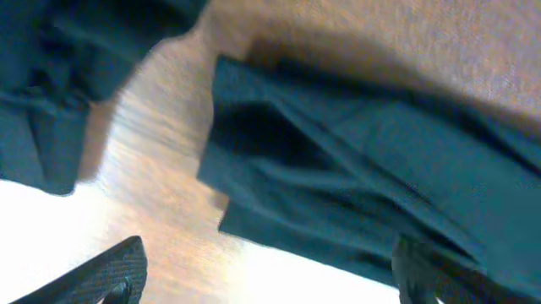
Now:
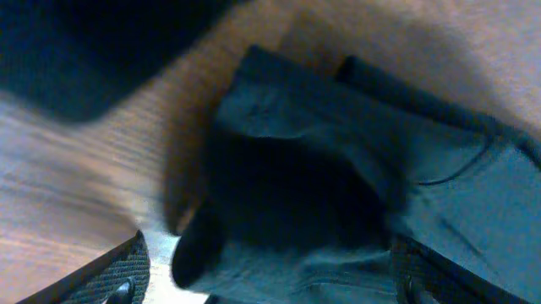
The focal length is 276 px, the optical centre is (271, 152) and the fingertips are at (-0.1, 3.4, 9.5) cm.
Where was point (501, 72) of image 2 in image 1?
[418, 58]
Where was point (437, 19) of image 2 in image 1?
[347, 30]
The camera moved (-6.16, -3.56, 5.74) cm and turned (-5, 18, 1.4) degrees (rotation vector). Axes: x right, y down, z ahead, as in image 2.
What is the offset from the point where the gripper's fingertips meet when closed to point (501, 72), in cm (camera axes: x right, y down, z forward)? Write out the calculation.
In image 1: (418, 58)
Lens distortion: small
Without the rotation = (418, 58) rotated by (5, -18, -1.4) degrees = (320, 39)
Disparity in x = 320 − 501 = -181 px
Pixels from centre = 320 − 271 = 49 px
Depth = (focal length × move right − pixels from centre × move ahead) / disparity = (276 × (-6.16) − 49 × 5.74) / (-181) = (-1700.16 − 281.26) / (-181) = -1981.42 / (-181) = 10.9 cm
Right of the camera ≈ 9.3 cm
Down from the camera ≈ -3.2 cm
From the fingertips = (right, down, depth) − fingertips = (9.3, -3.2, 10.9) − (-0.1, 3.4, 9.5) = (9.4, -6.6, 1.4) cm
Between the fingers? no
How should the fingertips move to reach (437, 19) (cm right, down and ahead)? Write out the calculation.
In image 1: (347, 30)
Lens distortion: small
Without the rotation = (347, 30) rotated by (5, -18, -1.4) degrees = (256, 4)
Disparity in x = 256 − 437 = -181 px
Pixels from centre = 256 − 271 = -15 px
Depth = (focal length × move right − pixels from centre × move ahead) / disparity = (276 × (-6.16) − (-15) × 5.74) / (-181) = (-1700.16 − (-86.1)) / (-181) = -1614.06 / (-181) = 8.9 cm
Right of the camera ≈ 5.5 cm
Down from the camera ≈ -4.4 cm
From the fingertips = (right, down, depth) − fingertips = (5.5, -4.4, 8.9) − (-0.1, 3.4, 9.5) = (5.6, -7.8, -0.6) cm
Between the fingers? no
